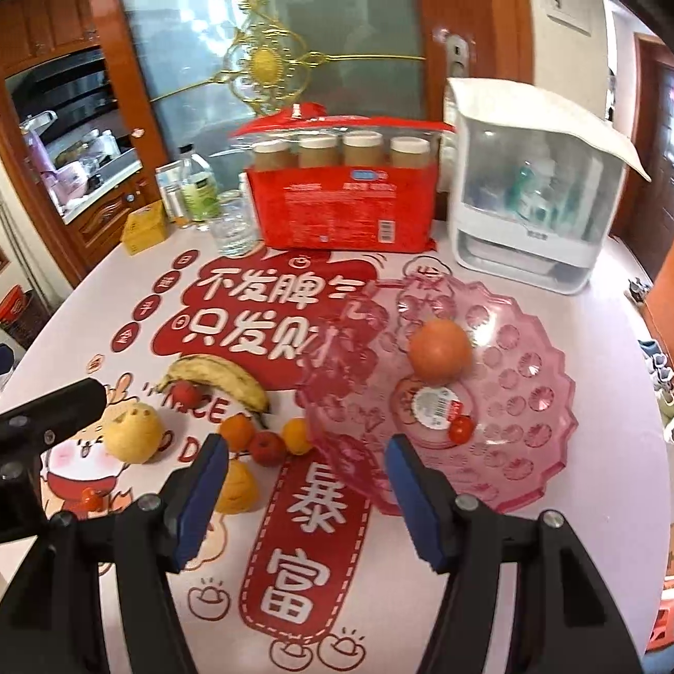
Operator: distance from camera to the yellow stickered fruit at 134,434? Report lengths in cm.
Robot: 28.6 centimeters
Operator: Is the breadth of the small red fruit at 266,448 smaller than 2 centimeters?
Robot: no
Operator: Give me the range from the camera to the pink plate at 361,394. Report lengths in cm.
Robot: 32.2 centimeters
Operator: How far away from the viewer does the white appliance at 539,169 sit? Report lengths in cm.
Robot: 28.2 centimeters
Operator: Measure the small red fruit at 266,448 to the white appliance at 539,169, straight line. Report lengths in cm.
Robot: 48.7 centimeters
